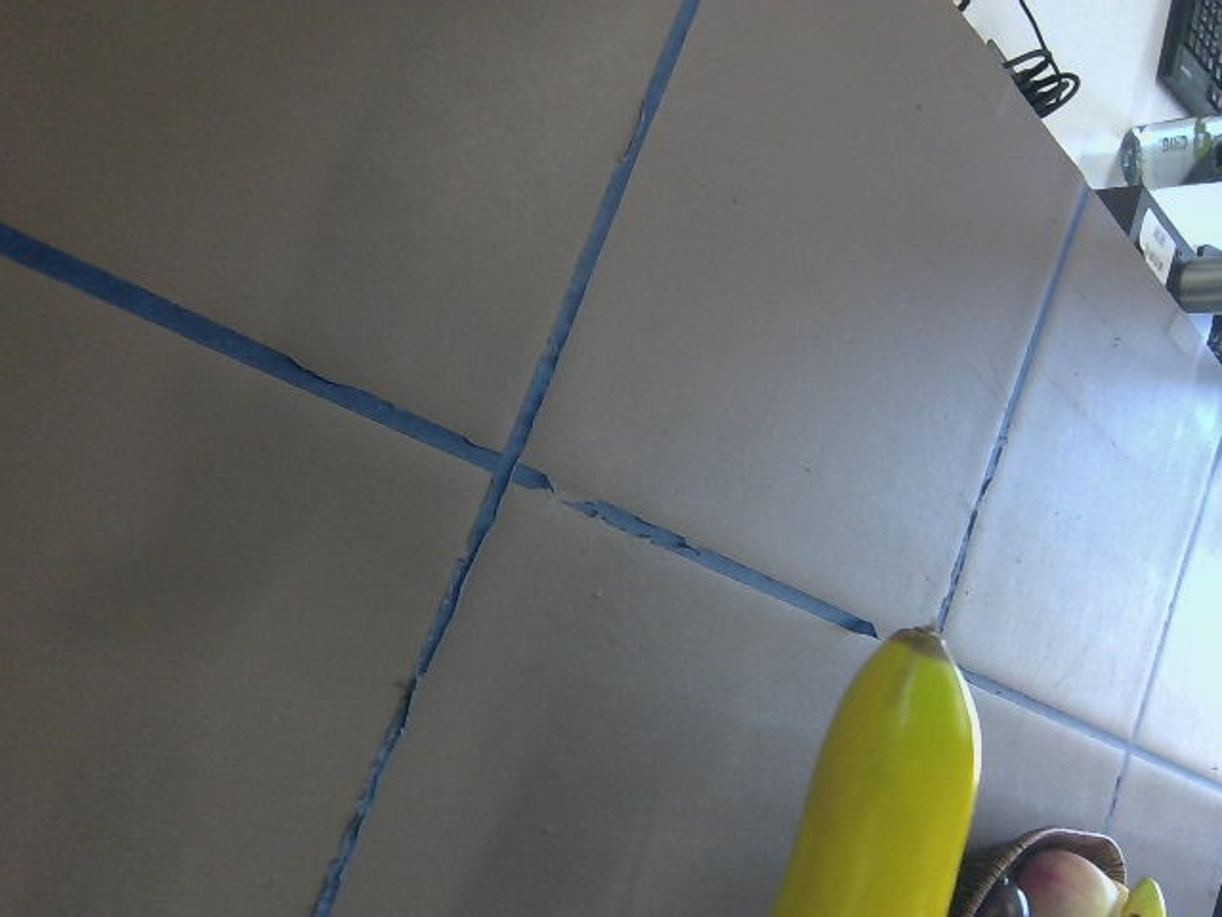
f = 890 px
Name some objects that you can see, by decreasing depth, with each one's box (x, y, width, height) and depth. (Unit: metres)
black keyboard: [1159, 0, 63, 117]; 0.981 m
black coiled cable: [957, 0, 124, 118]; 0.729 m
brown wicker basket: [951, 827, 176, 90]; 0.680 m

